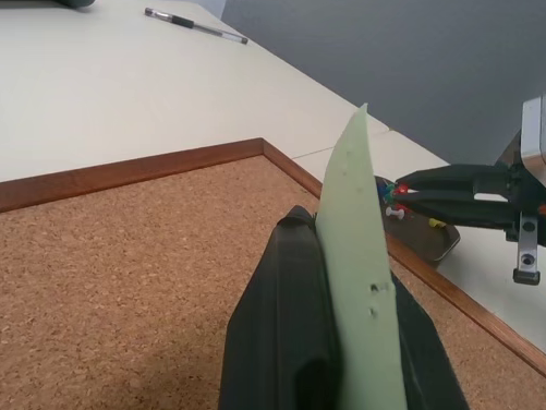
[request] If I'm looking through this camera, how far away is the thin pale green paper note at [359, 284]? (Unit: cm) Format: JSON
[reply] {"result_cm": 6.4}
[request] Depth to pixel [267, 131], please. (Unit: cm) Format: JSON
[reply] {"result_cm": 41.8}
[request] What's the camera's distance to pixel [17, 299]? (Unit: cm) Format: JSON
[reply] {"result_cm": 15.3}
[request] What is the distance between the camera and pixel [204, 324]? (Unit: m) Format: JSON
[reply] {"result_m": 0.175}
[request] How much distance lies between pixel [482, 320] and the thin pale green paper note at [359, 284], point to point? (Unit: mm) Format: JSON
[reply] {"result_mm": 225}
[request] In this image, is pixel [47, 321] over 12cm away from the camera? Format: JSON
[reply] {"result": true}
